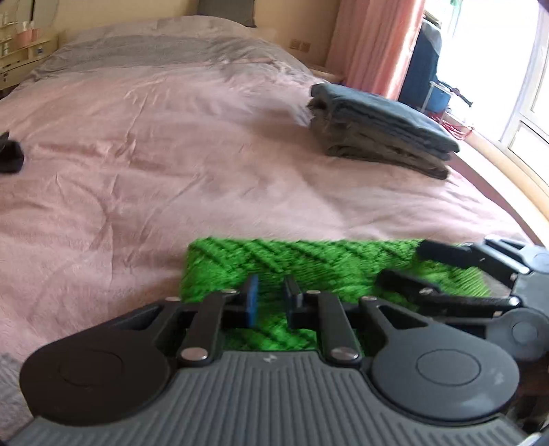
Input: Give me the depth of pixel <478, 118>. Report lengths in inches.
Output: 51.4 in
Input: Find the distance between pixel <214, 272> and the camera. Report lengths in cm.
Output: 15.0 cm
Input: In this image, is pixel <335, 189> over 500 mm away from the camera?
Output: no
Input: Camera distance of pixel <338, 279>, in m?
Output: 0.166 m
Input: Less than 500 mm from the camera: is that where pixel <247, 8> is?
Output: no
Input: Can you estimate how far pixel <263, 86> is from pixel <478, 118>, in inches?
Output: 66.7 in
